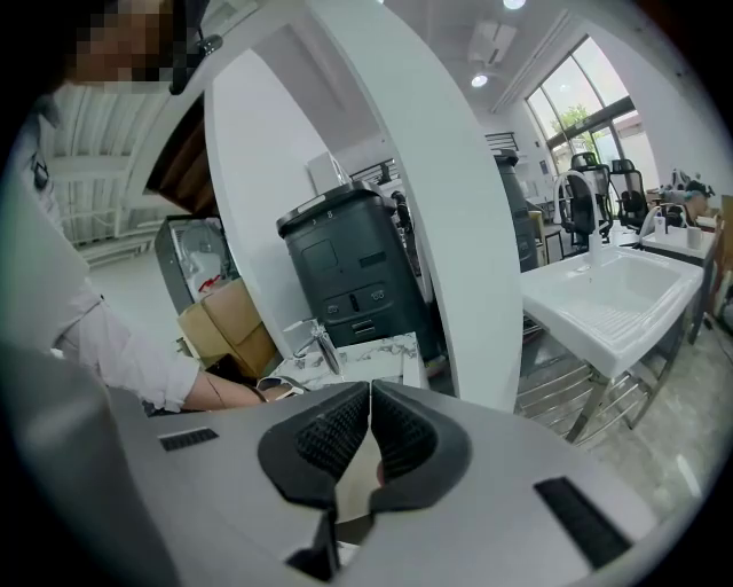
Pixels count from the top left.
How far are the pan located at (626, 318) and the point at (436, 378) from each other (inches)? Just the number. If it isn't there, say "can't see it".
can't see it
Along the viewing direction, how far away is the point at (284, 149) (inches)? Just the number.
49.1
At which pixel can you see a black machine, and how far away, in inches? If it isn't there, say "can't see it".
(355, 275), 30.3 inches
